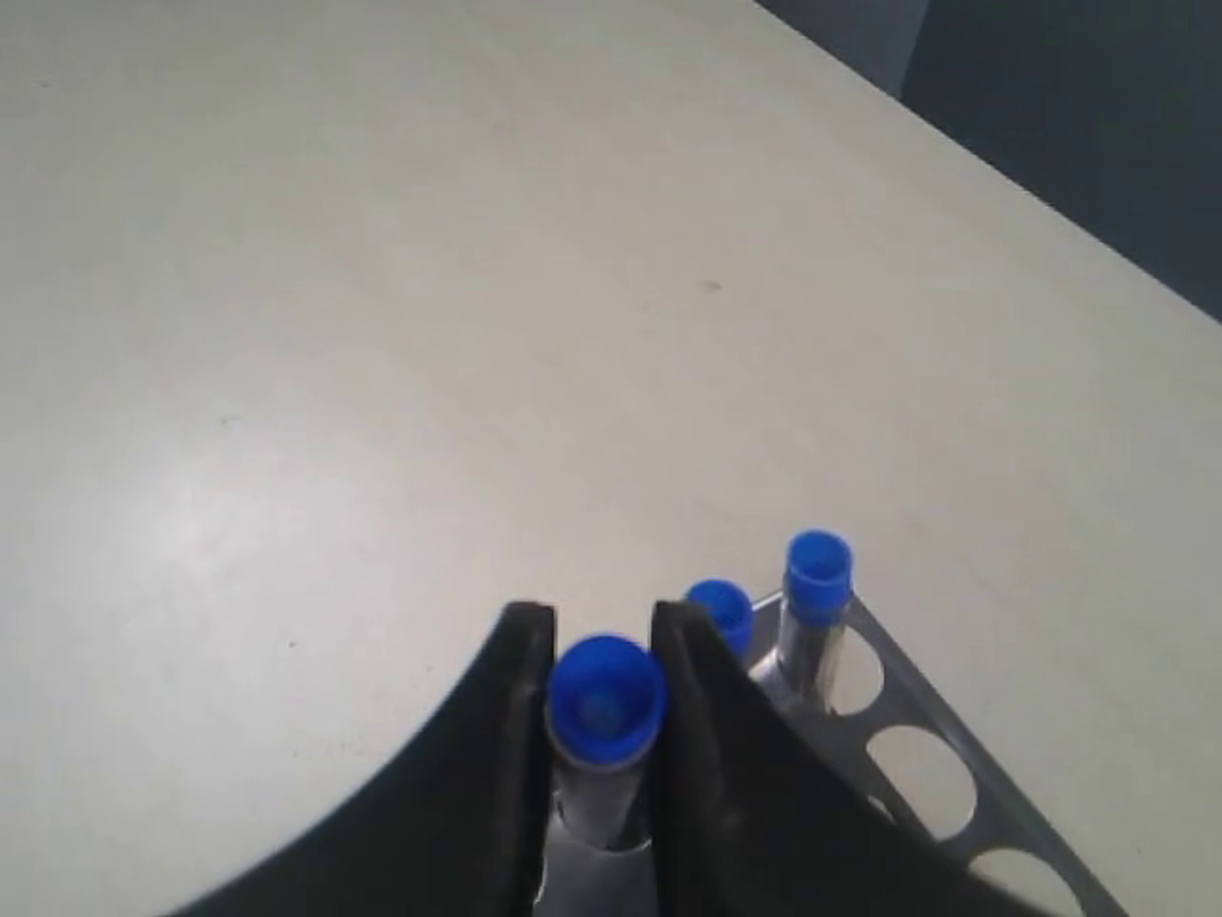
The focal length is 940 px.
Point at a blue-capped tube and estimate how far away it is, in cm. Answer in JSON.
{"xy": [604, 686], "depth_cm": 9.7}
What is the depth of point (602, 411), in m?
0.35
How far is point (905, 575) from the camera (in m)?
0.32
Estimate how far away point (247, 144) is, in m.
0.45
